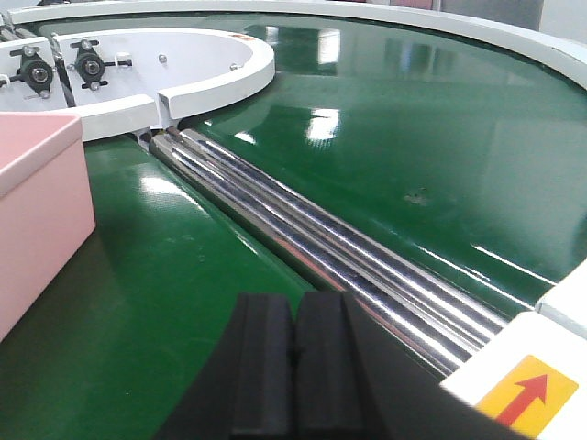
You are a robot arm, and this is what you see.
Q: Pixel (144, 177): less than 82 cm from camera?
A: Yes
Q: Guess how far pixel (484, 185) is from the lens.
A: 46.3 cm from the camera.
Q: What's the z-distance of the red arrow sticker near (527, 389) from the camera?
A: Roughly 23.9 cm.
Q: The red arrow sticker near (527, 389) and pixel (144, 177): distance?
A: My estimate is 40.2 cm.
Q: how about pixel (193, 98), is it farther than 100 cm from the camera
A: No
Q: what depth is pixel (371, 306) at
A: 32.4 cm or so.
